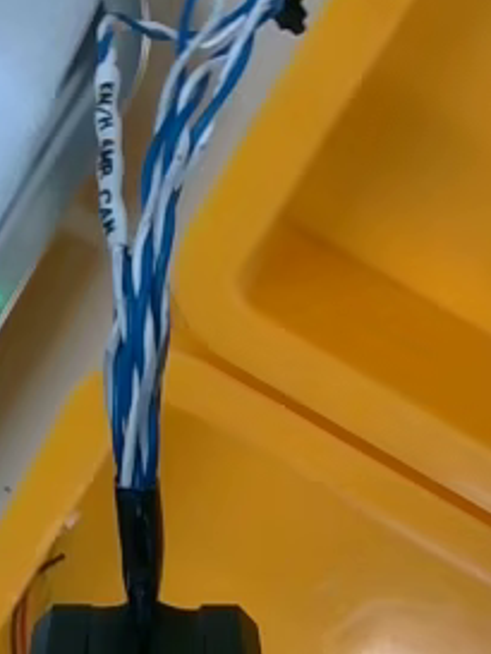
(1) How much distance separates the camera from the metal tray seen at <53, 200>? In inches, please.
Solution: Maybe 10.3 in.
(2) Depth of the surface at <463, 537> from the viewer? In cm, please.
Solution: The camera is 25.3 cm from the surface at <463, 537>.
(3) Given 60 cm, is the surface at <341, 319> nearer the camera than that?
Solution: Yes
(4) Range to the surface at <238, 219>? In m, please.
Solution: Estimated at 0.223 m.
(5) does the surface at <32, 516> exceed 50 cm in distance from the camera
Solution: No
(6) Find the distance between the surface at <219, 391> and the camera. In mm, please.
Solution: Around 242 mm.
